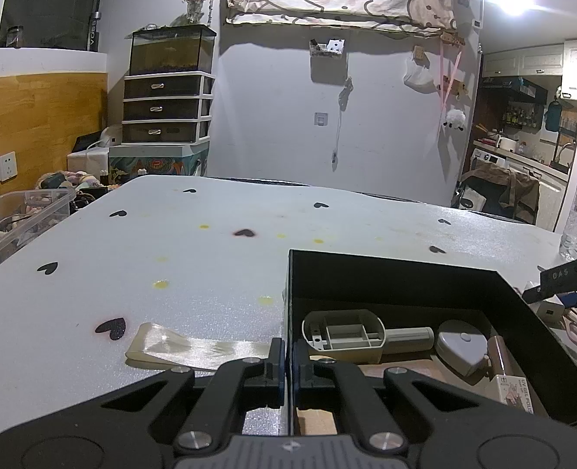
| farther target (pixel (393,274), pixel (316,156)) | Pixel (316,156). |
| pixel (495,76) camera depth | 2.572 meters. |
| pixel (77,357) depth value | 0.199 meters. |
| distance camera to pixel (368,65) | 1.191 meters. |
| distance from camera to pixel (316,62) | 1.204 meters. |
